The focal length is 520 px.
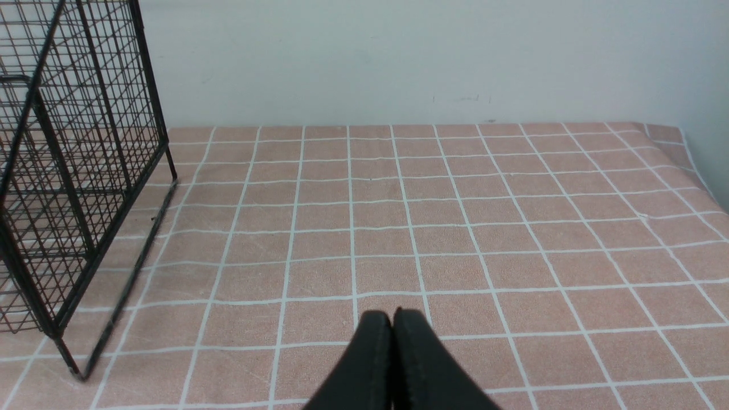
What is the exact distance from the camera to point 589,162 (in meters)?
0.606

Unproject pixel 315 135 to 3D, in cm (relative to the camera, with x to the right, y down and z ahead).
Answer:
(-7.3, -9.6, 63.3)

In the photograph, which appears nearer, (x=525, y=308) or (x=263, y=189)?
(x=525, y=308)

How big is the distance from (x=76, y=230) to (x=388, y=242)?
268 millimetres

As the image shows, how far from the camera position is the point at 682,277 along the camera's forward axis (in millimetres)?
450

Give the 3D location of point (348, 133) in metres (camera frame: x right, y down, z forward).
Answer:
(-0.033, -0.101, 0.641)

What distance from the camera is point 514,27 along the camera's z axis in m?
0.606

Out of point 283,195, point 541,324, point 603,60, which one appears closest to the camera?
point 541,324

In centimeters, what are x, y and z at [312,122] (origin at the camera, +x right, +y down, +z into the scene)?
(-8.0, -11.7, 66.0)

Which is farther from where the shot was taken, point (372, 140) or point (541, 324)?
point (372, 140)

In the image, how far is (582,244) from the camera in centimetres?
48.0

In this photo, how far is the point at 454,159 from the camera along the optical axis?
0.595 m

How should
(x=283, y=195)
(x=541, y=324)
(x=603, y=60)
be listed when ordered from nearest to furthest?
(x=541, y=324), (x=283, y=195), (x=603, y=60)

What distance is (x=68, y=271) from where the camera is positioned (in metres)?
0.373

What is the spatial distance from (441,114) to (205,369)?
44.3 cm

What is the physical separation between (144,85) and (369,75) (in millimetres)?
253

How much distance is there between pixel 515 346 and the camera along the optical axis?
0.375 meters

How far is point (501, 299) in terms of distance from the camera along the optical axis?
41.5 cm

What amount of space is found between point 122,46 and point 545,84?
0.491 m

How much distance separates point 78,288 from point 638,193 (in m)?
0.529

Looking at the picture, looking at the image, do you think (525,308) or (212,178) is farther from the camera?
(212,178)

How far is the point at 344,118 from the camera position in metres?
0.659

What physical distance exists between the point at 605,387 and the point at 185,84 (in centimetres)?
53.9
